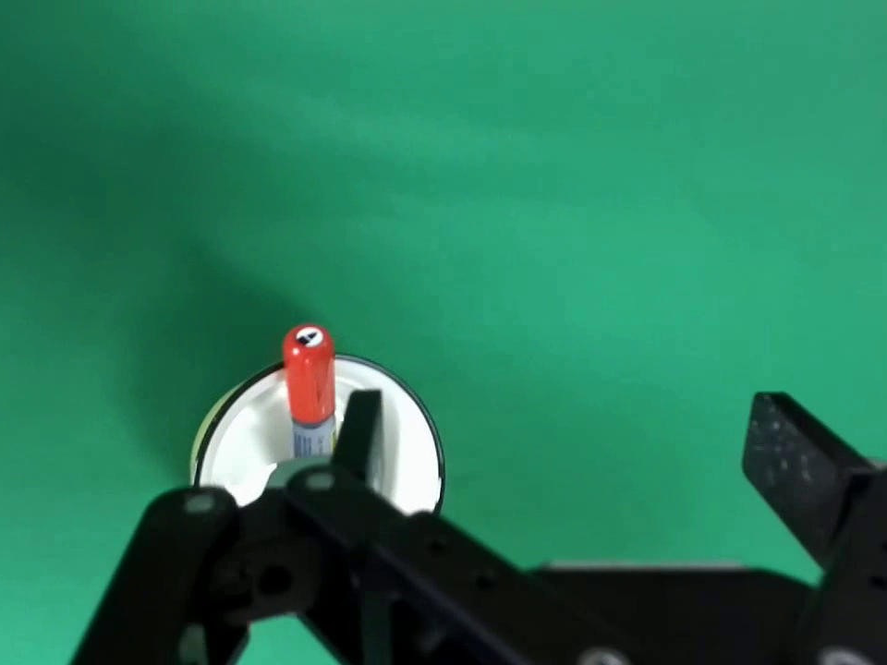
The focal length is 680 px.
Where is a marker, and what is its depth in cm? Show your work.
Location: (309, 352)
Endpoints: (288, 392), (334, 388)
Size in pixels = sqrt((334 - 288)**2 + (392 - 388)**2) = 46 px
Physical size ~ 1.6 cm
Depth = focal length * physical size / size in pixels = 680 * 1.6 / 46 = 23.7 cm
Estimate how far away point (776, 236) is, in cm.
47.4
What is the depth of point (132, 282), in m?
0.303
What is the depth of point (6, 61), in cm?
28.8
